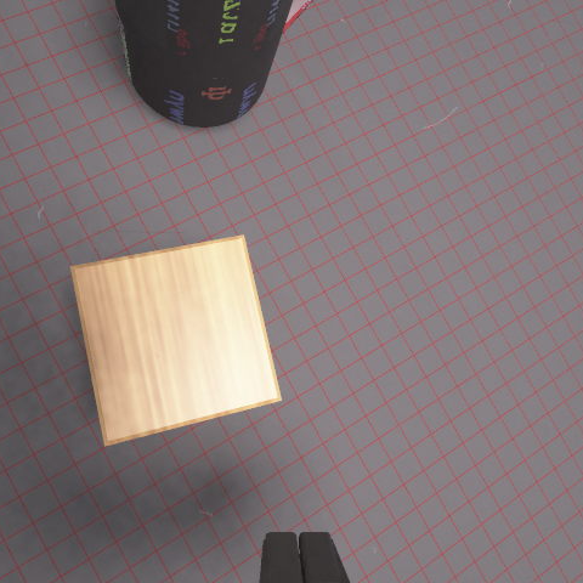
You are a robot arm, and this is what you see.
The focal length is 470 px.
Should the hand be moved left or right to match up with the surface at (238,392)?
left
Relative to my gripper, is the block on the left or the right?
left
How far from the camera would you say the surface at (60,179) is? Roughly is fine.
about 21cm
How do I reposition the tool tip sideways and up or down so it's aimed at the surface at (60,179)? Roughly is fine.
left 10cm and up 12cm
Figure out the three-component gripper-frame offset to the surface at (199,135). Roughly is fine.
left 4cm, up 14cm and forward 10cm
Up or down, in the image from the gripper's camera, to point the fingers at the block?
up
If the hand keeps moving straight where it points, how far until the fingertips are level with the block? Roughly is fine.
about 2cm
